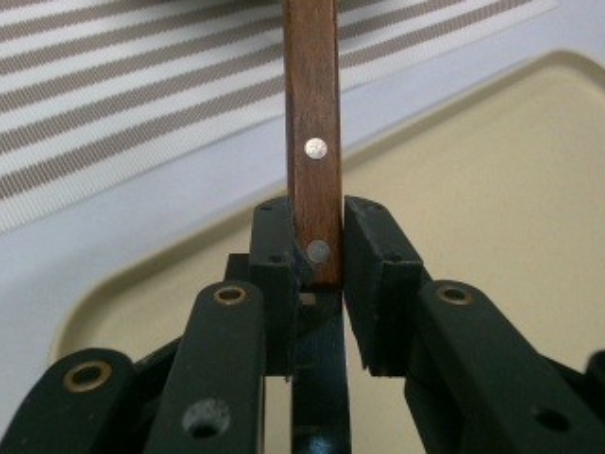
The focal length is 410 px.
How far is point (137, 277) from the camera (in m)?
0.153
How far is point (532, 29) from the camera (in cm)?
31.8
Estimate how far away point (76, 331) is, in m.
0.141
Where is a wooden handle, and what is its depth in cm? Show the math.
Position in the image: (311, 176)
Opposite edges: (288, 145), (339, 143)
Span in the image = √((339 − 288)² + (145 − 143)²) = 51 px
Physical span ≈ 1.3 cm
Depth = focal length × physical span / span in the image = 410 × 1.3 / 51 = 10.5 cm
